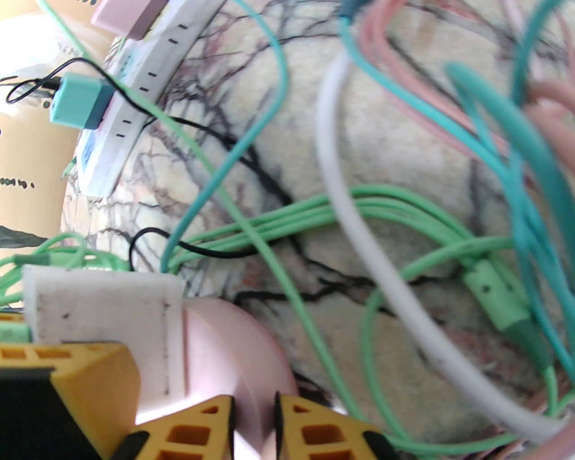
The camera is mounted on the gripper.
Operator: What's the offset between my fingertips and the teal adapter at pixel (82, 98), per axis of my own frame? (in cm)
Robot: left 13.7 cm, up 9.3 cm and forward 15.3 cm
Operator: What's the offset between my fingertips and the pink socket at pixel (124, 18), per axis of my own frame? (in cm)
Robot: left 9.8 cm, up 15.1 cm and forward 15.1 cm
Operator: What's the offset between my fingertips and the white power strip at pixel (146, 64), per axis of my own frame? (in cm)
Robot: left 8.1 cm, up 10.9 cm and forward 15.3 cm
